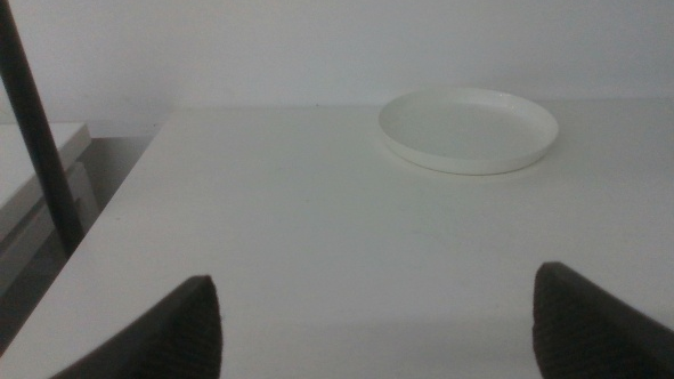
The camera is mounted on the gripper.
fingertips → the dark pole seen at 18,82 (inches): 15.0
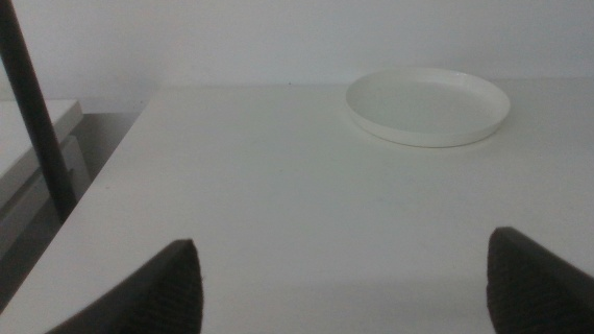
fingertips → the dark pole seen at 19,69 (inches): 15.1
